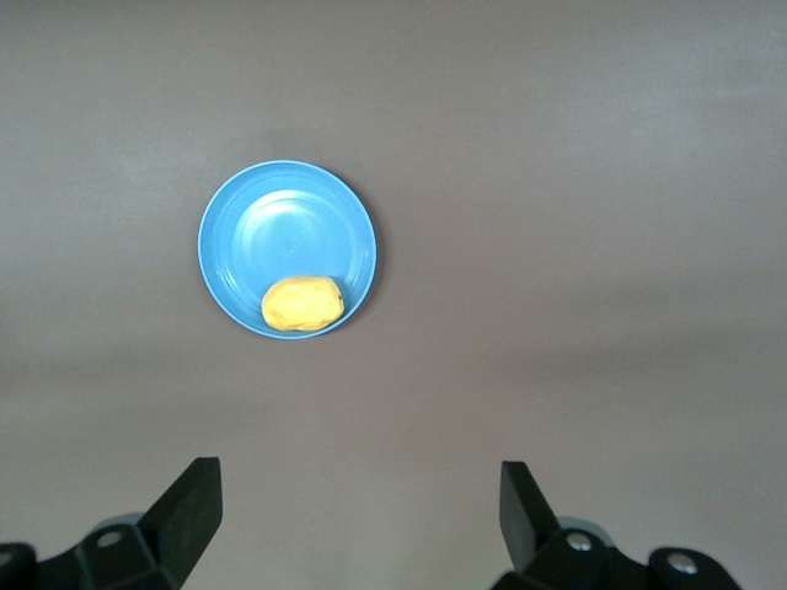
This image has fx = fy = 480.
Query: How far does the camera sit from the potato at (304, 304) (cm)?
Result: ~51.7 cm
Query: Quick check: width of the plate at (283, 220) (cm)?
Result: ~20.0 cm
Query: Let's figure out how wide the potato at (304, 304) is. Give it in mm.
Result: ~58 mm
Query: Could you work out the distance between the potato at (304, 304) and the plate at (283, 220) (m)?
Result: ~0.105 m
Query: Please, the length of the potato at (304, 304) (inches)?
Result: ~3.4 in
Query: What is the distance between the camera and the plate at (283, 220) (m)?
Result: ~0.547 m
